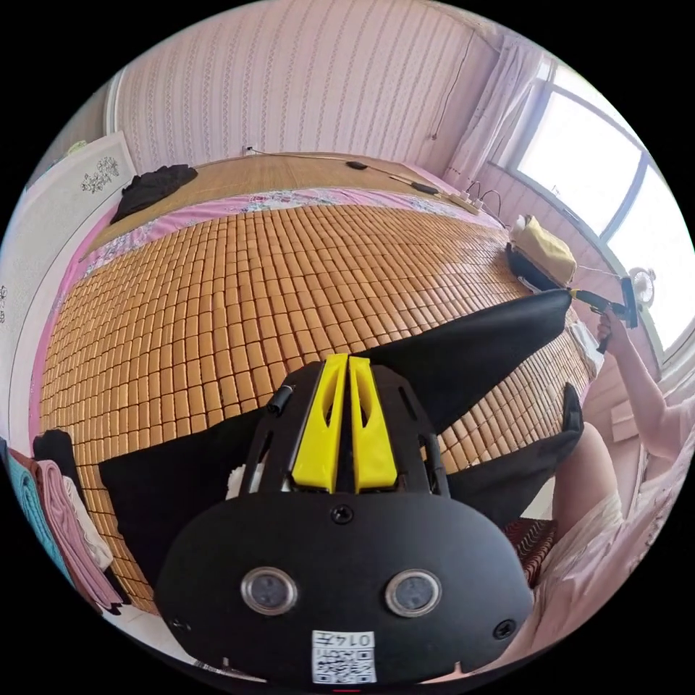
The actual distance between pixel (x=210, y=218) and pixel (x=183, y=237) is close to 4.3 inches.
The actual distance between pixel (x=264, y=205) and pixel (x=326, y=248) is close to 12.5 inches.
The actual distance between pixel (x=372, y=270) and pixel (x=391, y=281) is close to 1.9 inches.
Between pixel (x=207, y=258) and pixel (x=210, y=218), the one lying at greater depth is pixel (x=210, y=218).
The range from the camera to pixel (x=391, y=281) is 16.6 inches.
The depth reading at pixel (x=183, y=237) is 15.3 inches.
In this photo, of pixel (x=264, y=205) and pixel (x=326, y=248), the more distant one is pixel (x=264, y=205).
